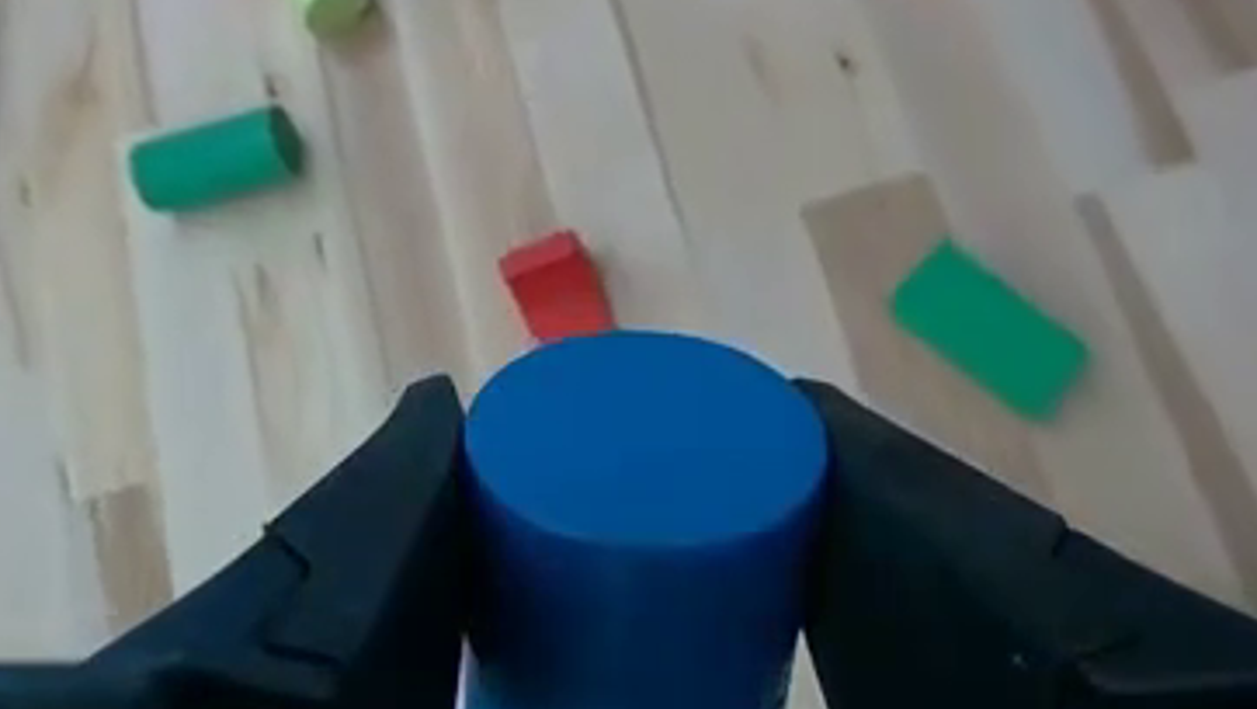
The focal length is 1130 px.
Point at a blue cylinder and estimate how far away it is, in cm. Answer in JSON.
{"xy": [637, 550], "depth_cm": 8.2}
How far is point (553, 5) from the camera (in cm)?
45.5
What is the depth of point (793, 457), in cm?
9.1
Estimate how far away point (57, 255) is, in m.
0.472
